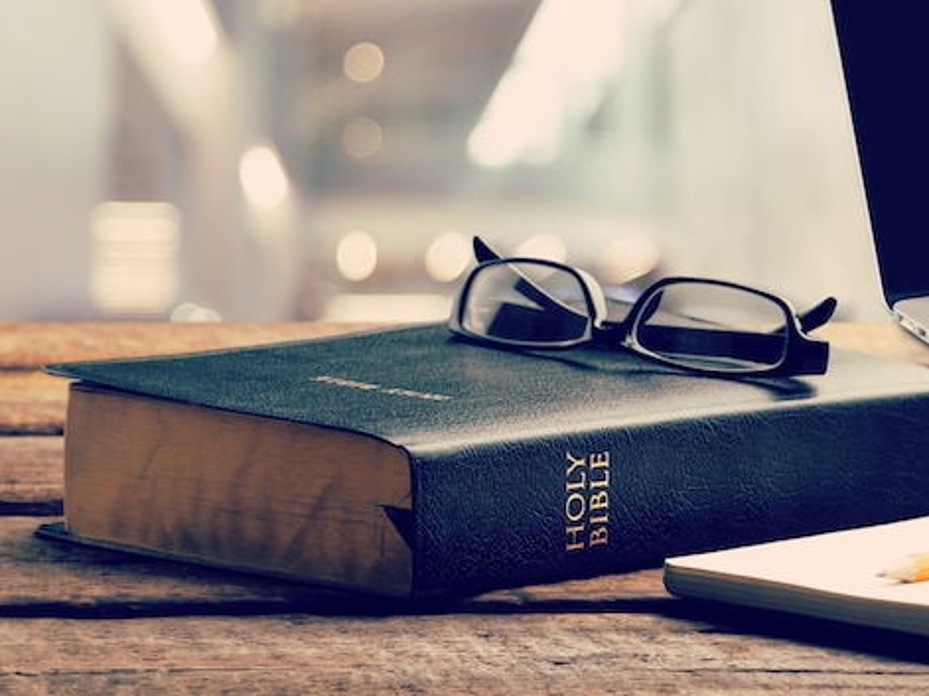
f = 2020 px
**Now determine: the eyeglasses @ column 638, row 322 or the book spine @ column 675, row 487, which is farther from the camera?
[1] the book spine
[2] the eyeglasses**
2

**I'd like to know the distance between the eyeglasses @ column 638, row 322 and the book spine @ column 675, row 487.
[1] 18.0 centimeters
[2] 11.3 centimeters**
2

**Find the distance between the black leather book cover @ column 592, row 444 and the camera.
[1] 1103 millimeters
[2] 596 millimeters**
2

